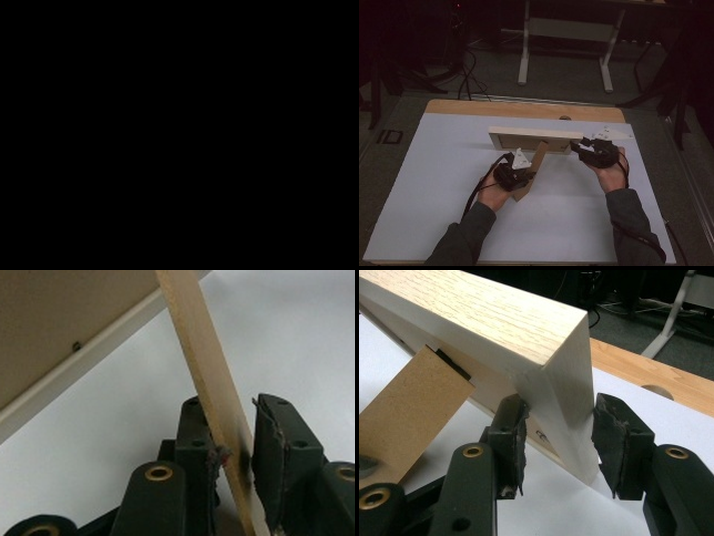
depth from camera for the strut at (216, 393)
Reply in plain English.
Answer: Maybe 9.0 cm.
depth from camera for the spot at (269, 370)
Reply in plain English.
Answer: Maybe 19.1 cm.
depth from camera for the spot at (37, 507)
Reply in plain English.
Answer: Maybe 16.4 cm.
